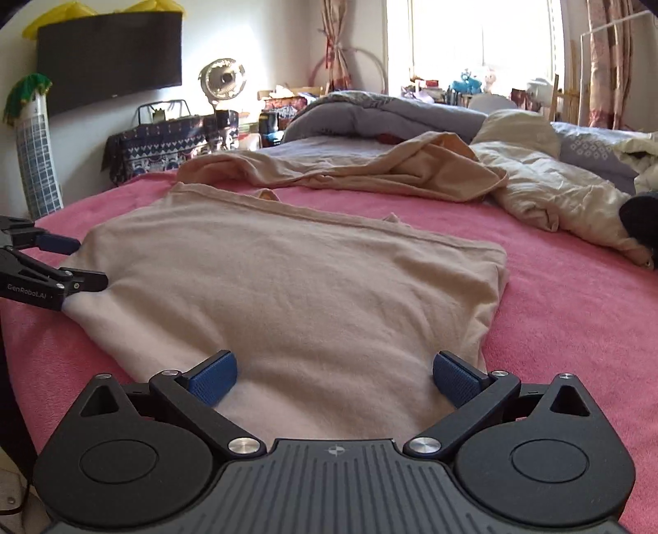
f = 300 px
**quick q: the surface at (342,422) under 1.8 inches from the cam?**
No

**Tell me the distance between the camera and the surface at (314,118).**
41.0 inches

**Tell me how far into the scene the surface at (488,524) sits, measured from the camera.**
1.3 inches

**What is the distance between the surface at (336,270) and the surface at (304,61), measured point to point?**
112.2 inches

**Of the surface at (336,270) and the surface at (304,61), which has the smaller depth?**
The surface at (336,270)

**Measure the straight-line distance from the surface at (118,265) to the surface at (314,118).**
40.3 inches

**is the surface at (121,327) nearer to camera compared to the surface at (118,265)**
Yes

